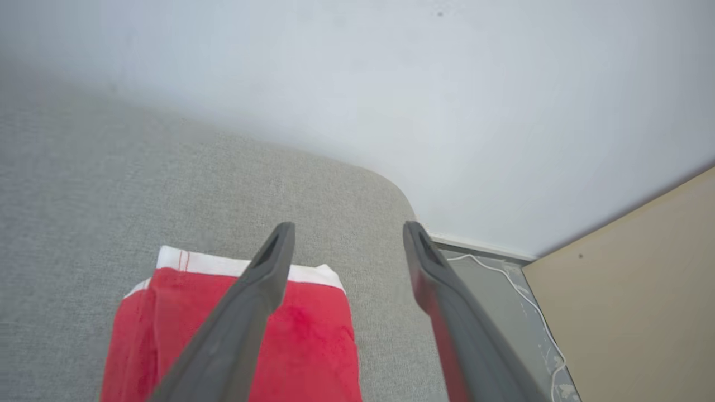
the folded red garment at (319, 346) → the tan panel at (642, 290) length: 98.9 cm
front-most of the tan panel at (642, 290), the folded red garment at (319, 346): the folded red garment
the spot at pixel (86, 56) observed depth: 35.3 cm
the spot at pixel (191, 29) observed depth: 34.5 cm
